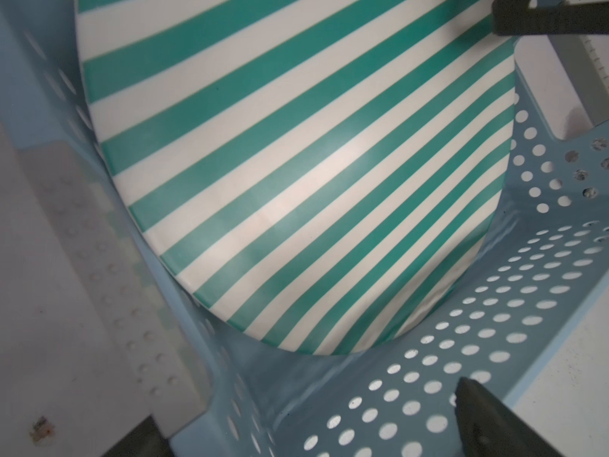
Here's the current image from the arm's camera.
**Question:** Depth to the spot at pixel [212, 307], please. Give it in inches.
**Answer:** 4.7 inches

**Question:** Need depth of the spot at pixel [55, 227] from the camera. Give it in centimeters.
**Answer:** 6.2 centimeters

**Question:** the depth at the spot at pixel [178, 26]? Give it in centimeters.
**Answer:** 10.2 centimeters

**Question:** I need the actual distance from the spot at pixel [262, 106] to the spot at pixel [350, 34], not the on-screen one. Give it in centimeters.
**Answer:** 5.8 centimeters

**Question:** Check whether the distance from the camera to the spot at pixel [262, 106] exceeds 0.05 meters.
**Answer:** Yes

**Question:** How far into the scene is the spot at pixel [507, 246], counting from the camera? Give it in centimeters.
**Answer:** 21.1 centimeters

